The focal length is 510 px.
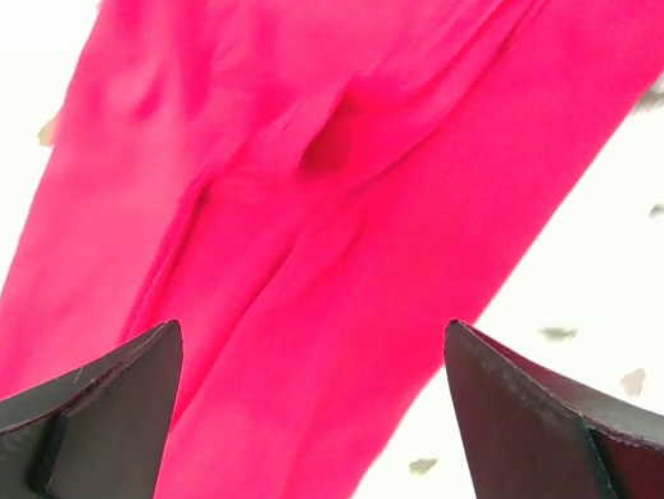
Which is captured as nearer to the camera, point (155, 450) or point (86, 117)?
point (155, 450)

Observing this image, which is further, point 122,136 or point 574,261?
point 122,136

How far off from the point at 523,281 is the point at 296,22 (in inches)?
6.07

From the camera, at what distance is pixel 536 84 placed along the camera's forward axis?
0.694ft

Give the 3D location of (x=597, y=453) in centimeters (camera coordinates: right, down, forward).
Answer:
(3.6, 2.8, 6.8)

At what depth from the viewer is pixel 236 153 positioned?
223mm

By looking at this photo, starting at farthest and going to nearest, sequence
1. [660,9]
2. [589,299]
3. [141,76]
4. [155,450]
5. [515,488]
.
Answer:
[141,76] → [589,299] → [660,9] → [155,450] → [515,488]

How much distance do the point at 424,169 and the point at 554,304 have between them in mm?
84

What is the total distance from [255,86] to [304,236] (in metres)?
0.072

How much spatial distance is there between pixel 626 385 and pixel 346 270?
13.6cm

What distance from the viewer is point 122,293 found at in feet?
0.848

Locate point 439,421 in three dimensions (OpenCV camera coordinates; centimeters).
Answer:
(5.2, 8.4, 24.3)

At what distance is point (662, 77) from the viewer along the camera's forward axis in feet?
0.690

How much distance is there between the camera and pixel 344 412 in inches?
9.36

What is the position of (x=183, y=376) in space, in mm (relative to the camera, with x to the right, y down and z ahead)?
(-75, 65, 252)

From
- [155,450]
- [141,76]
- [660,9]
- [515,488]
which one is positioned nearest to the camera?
[515,488]

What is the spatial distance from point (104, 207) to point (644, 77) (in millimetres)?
251

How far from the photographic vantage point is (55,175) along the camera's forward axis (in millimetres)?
259

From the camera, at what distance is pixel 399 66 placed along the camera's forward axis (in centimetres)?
21.6

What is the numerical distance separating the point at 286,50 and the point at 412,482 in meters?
0.216

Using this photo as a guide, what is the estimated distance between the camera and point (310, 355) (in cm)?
23.7

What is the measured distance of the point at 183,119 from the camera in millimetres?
243

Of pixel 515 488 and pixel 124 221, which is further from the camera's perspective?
pixel 124 221
